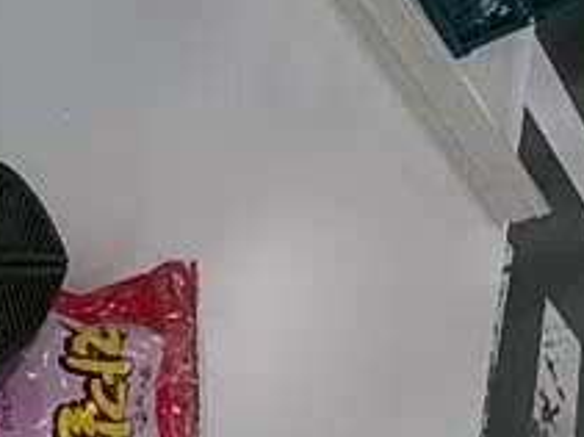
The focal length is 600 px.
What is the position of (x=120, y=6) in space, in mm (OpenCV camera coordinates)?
(-84, -102, 292)

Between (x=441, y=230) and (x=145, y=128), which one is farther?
(x=441, y=230)

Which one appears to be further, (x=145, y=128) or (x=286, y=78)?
(x=286, y=78)

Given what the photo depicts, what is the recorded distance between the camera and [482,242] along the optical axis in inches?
20.94

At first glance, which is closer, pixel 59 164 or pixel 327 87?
pixel 59 164

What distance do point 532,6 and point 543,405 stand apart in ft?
7.278

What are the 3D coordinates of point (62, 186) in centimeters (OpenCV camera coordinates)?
(-9.6, -1.3, 24.5)

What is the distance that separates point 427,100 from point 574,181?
3067 mm

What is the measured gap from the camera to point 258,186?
0.337 meters

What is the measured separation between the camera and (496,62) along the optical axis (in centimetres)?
65.3

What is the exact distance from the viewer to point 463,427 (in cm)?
44.3

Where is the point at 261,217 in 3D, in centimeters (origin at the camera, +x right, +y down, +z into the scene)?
(-1.7, 0.0, 33.2)

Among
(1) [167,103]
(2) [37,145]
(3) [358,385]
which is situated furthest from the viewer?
(3) [358,385]

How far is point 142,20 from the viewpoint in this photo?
30.2 centimetres

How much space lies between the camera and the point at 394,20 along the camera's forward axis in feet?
1.479

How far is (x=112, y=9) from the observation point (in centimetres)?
28.8

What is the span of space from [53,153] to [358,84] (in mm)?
252

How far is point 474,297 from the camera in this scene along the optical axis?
19.64 inches

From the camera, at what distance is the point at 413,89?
0.483 meters

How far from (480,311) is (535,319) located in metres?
2.186

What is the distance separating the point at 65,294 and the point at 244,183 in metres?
0.128

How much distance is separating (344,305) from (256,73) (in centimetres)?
14.9

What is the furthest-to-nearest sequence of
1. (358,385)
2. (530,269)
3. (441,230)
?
1. (530,269)
2. (441,230)
3. (358,385)
